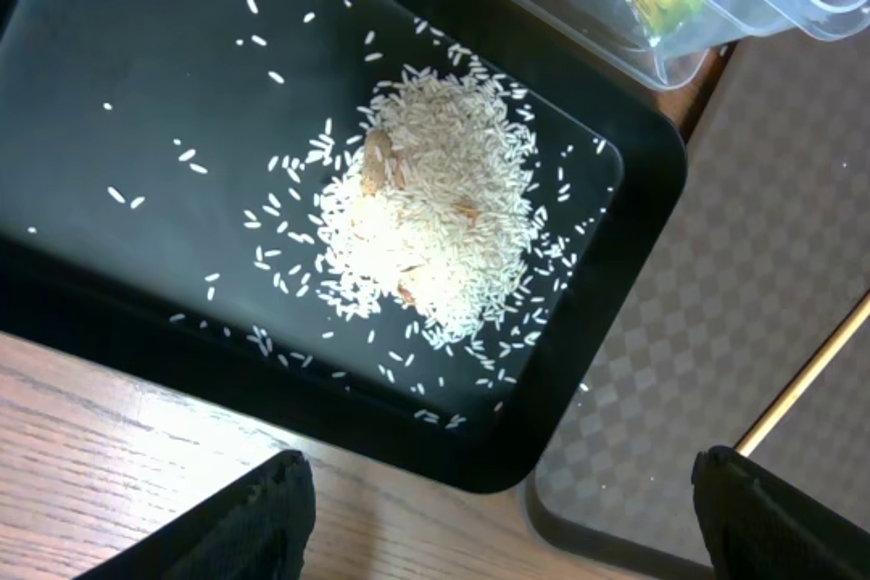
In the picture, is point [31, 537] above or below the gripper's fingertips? Below.
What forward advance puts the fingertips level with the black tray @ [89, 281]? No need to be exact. 12 centimetres.
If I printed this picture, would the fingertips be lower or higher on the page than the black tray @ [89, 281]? Lower.
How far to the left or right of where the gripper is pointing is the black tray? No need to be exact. 17 centimetres left.
